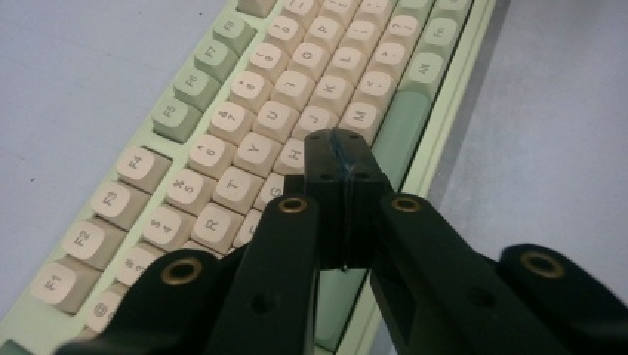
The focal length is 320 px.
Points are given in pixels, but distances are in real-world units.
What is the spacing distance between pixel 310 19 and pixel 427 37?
0.201ft

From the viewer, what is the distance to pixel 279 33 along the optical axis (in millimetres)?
165

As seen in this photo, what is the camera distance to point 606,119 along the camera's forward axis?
159mm

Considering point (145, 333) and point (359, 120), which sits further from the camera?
point (359, 120)

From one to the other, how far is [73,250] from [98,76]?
0.147m

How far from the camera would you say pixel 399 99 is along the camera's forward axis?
0.487 feet

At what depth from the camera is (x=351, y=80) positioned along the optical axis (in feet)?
0.514

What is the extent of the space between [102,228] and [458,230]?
0.514 feet

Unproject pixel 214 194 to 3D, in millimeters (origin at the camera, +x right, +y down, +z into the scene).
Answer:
(-44, 7, 141)

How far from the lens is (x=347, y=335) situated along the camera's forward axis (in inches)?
4.74

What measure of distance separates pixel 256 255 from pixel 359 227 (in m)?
0.032

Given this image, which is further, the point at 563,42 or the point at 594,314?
the point at 563,42

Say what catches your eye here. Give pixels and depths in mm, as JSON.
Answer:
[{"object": "keyboard", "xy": [222, 133], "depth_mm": 149}]

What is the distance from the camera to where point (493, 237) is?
0.146 metres

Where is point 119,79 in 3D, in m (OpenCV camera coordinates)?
(-0.134, -0.068, 0.219)

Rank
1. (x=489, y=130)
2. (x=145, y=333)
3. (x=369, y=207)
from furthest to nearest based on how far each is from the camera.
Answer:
(x=489, y=130) > (x=369, y=207) > (x=145, y=333)

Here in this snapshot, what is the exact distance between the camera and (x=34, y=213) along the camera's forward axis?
0.188 meters

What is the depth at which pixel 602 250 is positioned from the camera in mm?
137
